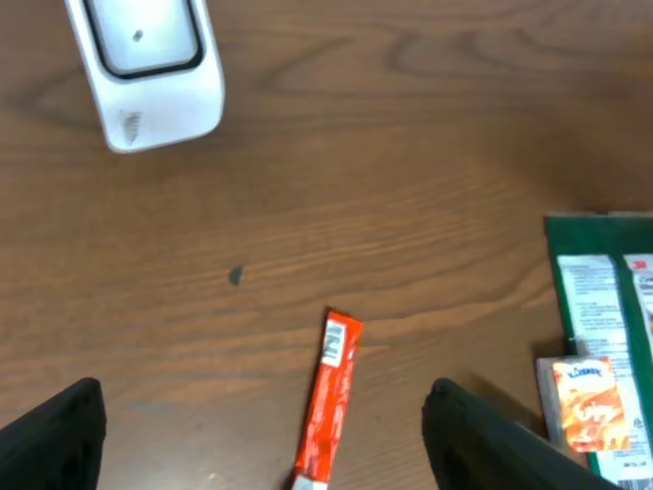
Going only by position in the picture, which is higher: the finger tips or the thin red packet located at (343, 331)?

The thin red packet located at (343, 331).

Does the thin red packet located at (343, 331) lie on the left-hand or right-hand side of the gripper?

Right.

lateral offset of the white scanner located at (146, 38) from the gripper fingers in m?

0.079 m left.

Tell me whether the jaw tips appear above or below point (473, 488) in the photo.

Above.

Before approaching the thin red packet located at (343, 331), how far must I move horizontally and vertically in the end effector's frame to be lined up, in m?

0.064 m right, 0.142 m down.

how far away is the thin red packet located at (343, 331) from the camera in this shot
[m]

0.349 m.

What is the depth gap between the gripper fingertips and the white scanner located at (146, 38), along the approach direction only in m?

0.256 m.

